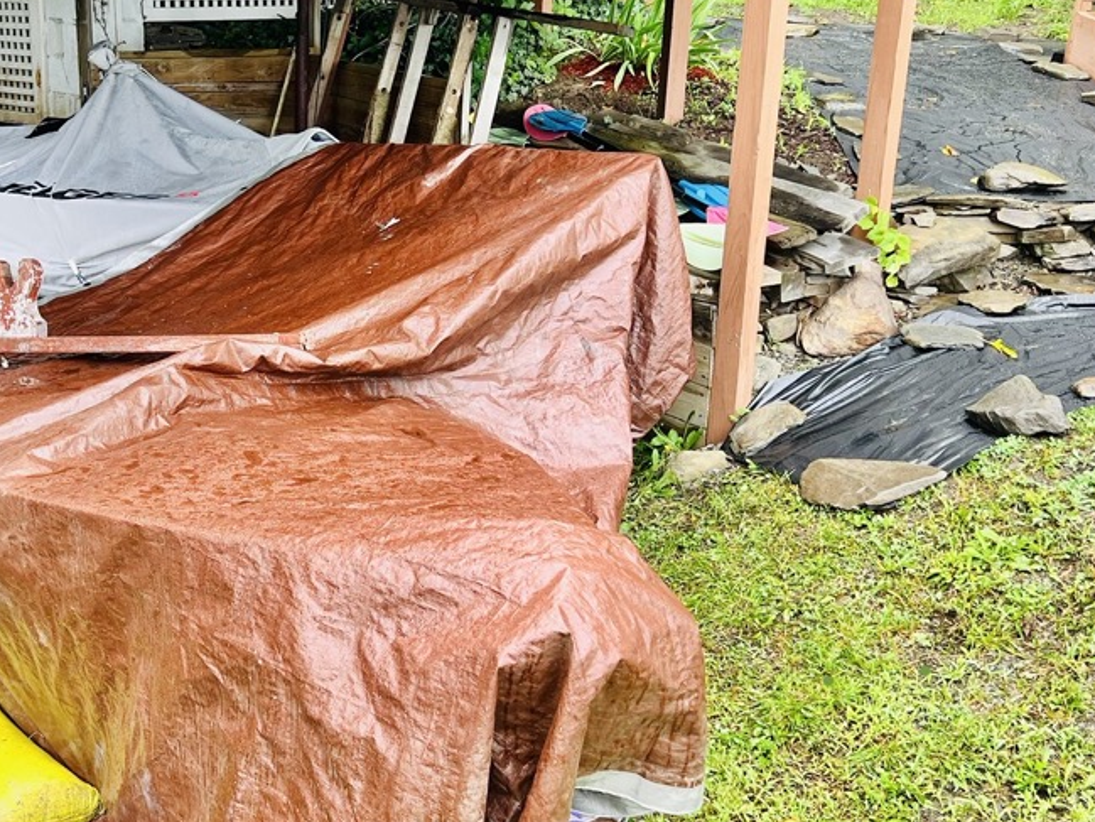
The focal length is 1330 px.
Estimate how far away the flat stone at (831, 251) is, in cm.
577.3
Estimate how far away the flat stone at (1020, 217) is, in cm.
637.9
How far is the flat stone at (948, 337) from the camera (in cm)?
561.7
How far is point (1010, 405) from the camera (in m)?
4.941
